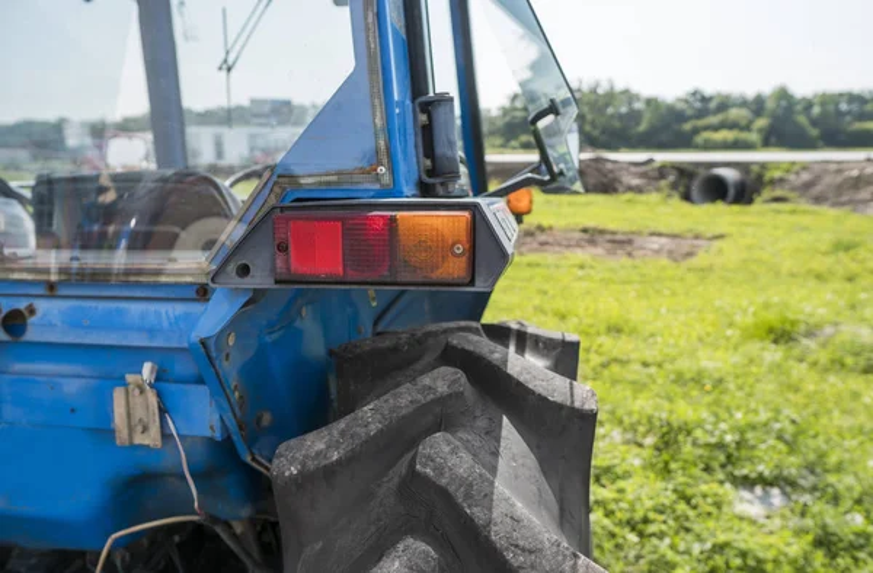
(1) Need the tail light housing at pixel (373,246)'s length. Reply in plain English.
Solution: Tip to tip, the tail light housing at pixel (373,246) measures about 35.0 cm.
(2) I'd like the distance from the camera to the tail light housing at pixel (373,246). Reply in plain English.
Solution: The camera is separated from the tail light housing at pixel (373,246) by 120.3 cm.
